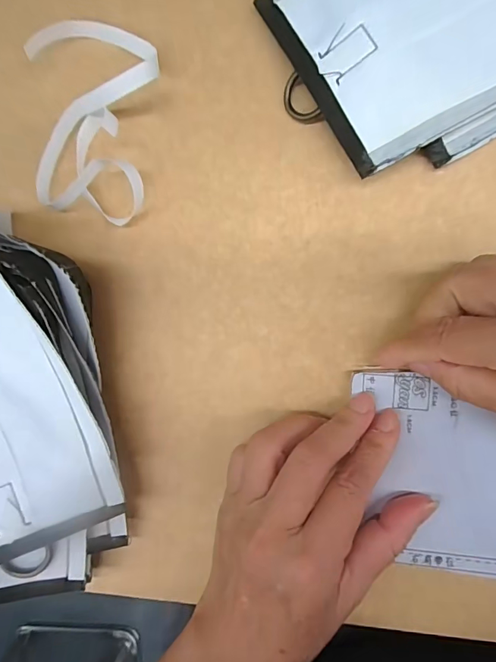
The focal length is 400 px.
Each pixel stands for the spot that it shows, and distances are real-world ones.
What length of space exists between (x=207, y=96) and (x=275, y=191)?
7.2cm

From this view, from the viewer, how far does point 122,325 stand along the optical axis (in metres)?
0.252

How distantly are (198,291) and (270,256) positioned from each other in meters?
0.049

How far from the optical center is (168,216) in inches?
9.71

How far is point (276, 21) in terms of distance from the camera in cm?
22.5

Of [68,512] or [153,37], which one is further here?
[153,37]

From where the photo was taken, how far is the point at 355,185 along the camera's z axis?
23.1 cm

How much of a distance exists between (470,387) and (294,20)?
0.703 ft

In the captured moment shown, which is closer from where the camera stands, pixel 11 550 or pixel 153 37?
pixel 11 550

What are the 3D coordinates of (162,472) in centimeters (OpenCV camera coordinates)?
(-5.3, 8.9, 25.2)

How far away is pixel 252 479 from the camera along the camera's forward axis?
0.671 ft

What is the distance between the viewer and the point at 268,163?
0.783ft

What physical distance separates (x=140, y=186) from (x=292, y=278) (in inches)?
4.08

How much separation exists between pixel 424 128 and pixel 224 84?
0.387 feet

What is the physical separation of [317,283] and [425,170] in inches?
3.34

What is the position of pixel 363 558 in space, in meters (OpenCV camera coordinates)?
(0.059, 0.116, 0.206)

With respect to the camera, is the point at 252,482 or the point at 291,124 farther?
the point at 291,124

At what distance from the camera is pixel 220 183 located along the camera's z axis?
9.54 inches

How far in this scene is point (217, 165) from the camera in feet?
0.797

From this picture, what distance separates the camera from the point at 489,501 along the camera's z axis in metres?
0.217

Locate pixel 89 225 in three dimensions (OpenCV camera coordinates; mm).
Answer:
(-99, -66, 253)
